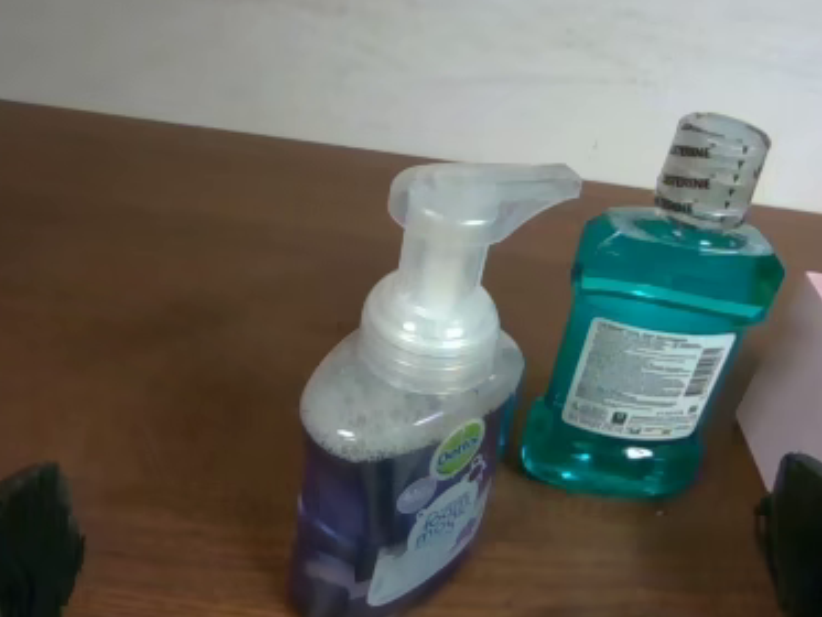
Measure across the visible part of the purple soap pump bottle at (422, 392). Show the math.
True size ≈ 6.4 cm
Opposite edges: (320, 363), (508, 418)
Apparent size = √((508 - 320)² + (418 - 363)²) = 196 px
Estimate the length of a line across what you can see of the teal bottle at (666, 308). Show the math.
True size ≈ 6.9 cm
Opposite edges: (571, 280), (744, 332)
Apparent size = √((744 - 571)² + (332 - 280)²) = 181 px
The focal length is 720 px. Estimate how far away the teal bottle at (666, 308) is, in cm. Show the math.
Distance from the camera = focal length × true size / apparent size = 720 × 6.9 / 181 = 27.4 cm
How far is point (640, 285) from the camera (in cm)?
26.2
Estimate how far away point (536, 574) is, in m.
0.284
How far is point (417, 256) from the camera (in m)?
0.194
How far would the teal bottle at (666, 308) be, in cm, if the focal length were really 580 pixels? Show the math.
Distance from the camera = focal length × true size / apparent size = 580 × 6.9 / 181 = 22.1 cm
